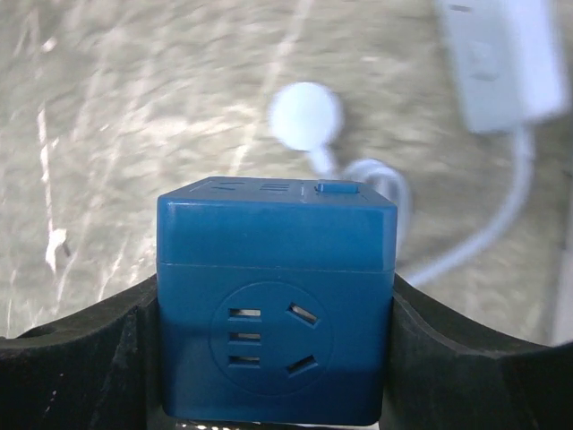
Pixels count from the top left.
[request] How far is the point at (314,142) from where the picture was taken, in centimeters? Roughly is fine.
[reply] 21 cm
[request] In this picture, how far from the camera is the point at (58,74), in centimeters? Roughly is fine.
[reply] 25 cm
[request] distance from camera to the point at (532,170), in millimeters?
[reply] 231 mm
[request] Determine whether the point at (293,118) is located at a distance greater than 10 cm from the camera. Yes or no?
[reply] yes
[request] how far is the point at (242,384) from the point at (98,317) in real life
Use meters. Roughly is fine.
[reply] 0.04 m
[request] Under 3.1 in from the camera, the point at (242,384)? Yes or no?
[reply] no
